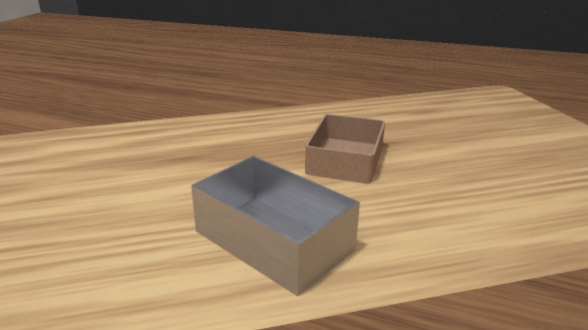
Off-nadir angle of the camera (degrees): 62
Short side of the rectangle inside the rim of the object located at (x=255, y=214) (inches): 2
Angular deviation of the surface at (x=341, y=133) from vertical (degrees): 1
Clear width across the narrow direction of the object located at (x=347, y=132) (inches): 2
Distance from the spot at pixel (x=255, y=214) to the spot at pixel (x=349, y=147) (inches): 5
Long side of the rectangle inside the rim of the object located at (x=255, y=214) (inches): 3
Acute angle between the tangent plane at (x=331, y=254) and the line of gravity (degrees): 0
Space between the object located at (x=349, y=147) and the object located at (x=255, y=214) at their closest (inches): 2
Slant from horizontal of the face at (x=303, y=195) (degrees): 90
